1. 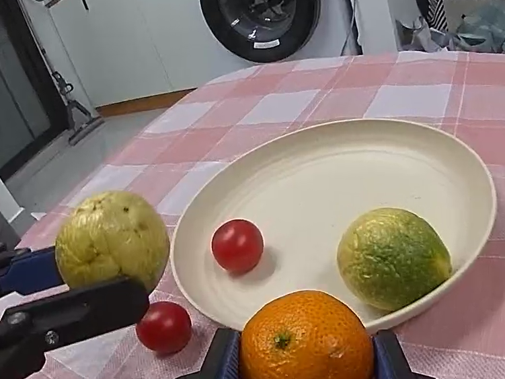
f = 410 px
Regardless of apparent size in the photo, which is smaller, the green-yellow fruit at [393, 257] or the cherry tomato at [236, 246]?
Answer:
The cherry tomato.
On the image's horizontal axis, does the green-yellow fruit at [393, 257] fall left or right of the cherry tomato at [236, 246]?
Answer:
Right.
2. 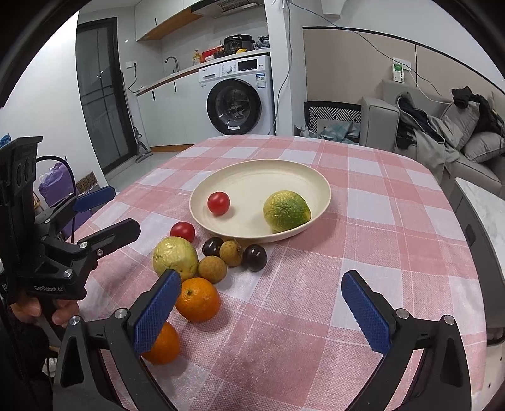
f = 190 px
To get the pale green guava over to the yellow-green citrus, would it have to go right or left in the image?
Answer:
Right.
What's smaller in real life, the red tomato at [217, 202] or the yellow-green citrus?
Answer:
The red tomato.
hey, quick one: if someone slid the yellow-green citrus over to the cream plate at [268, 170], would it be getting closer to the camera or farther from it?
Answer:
Farther.
